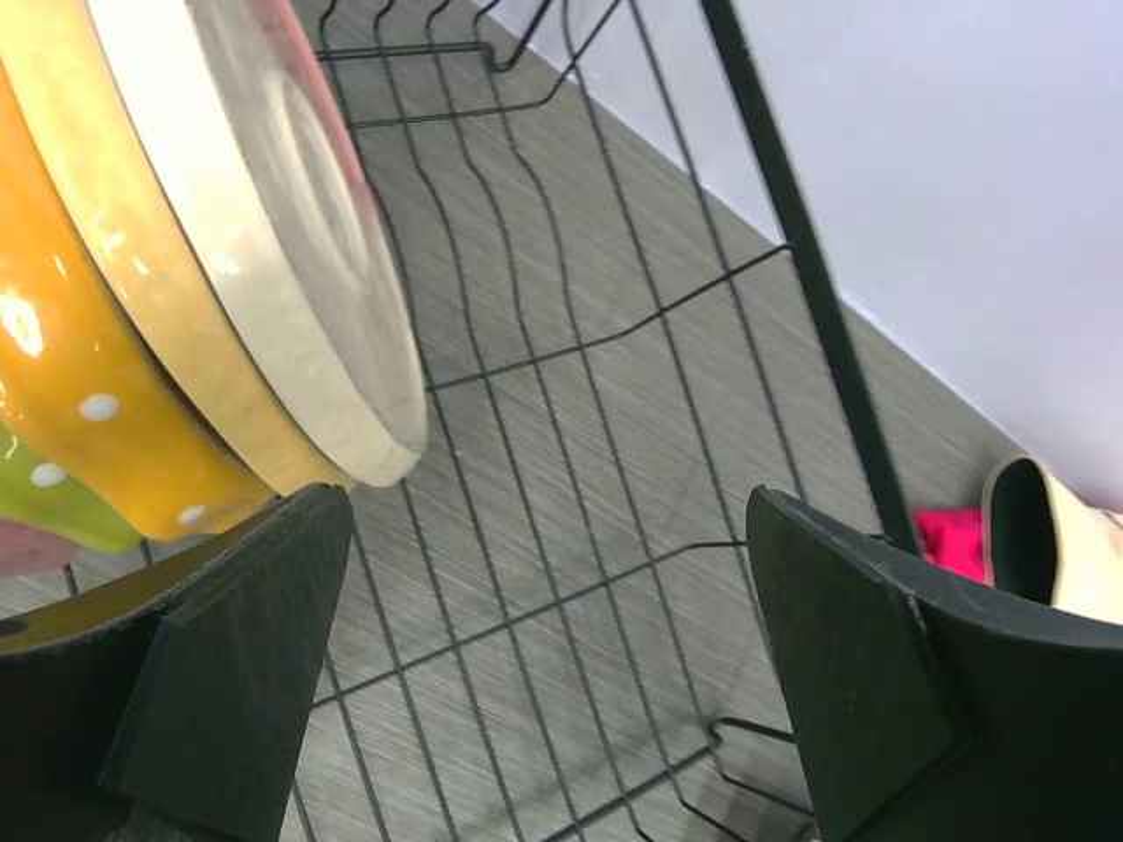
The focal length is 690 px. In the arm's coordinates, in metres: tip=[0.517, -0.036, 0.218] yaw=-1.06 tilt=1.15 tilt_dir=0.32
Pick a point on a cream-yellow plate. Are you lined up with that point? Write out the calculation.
Cream-yellow plate: pixel (76, 114)
Where the gripper would land if lowered straight down: (392, 550)
Gap right in the image ≈ -0.096 m
Gap up in the image ≈ 0.071 m
Image right, in the arm's axes = (cos(yaw), sin(yaw)) = (cos(-1.06), sin(-1.06)) = (0.489, -0.872)
Image up, in the arm's axes = (-sin(yaw), cos(yaw)) = (0.872, 0.489)
Move = gap right * image right + gap up * image up = -0.096 * (0.489, -0.872) + 0.071 * (0.872, 0.489) = (0.015, 0.118) m
Goal = tip + move = (0.517, -0.036) + (0.015, 0.118) = (0.532, 0.082) m
Length of the move = sqrt(0.015^2 + 0.118^2) = 0.119 m
Lined up (within 0.02 m)? 0.119 >= 0.02, so no
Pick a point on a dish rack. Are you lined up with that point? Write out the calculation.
Dish rack: pixel (418, 78)
Where the gripper would land if lowered straight down: (392, 550)
Gap right in the image ≈ -0.001 m
Gap up in the image ≈ 0.248 m
Image right, in the arm's axes = (cos(yaw), sin(yaw)) = (cos(-1.06), sin(-1.06)) = (0.489, -0.872)
Image up, in the arm's axes = (-sin(yaw), cos(yaw)) = (0.872, 0.489)
Move = gap right * image right + gap up * image up = -0.001 * (0.489, -0.872) + 0.248 * (0.872, 0.489) = (0.216, 0.122) m
Goal = tip + move = (0.517, -0.036) + (0.216, 0.122) = (0.733, 0.086) m
Length of the move = sqrt(0.216^2 + 0.122^2) = 0.248 m
Lined up (within 0.02 m)? 0.248 >= 0.02, so no
